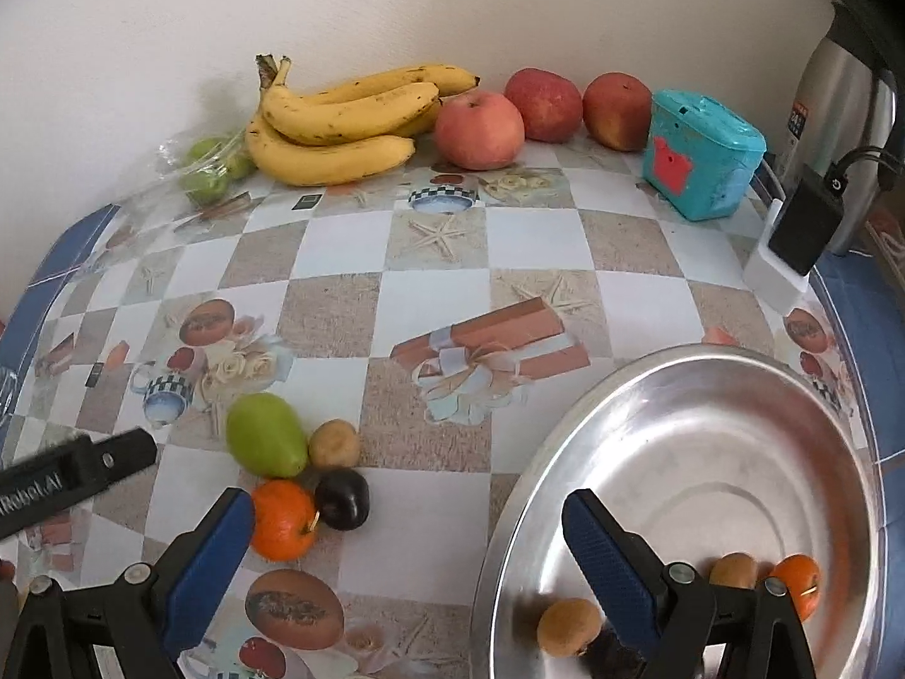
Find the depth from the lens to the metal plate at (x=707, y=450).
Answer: That's 5.9 inches.
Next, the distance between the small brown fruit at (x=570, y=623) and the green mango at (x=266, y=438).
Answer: About 5.9 inches, straight-line.
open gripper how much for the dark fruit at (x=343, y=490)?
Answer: Best guess: 0.9 inches.
